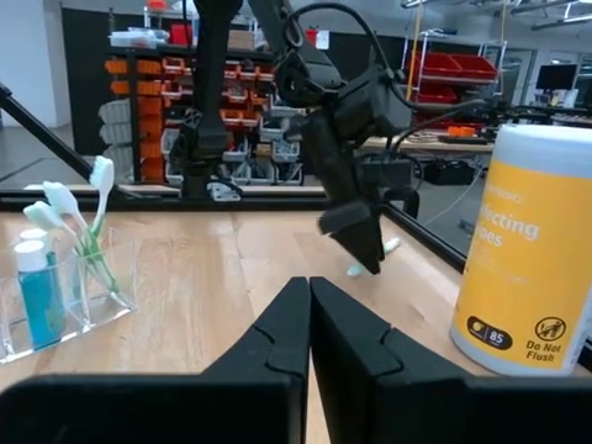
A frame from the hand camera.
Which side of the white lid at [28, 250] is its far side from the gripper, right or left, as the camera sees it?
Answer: left
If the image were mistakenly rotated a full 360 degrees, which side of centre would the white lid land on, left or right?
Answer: left
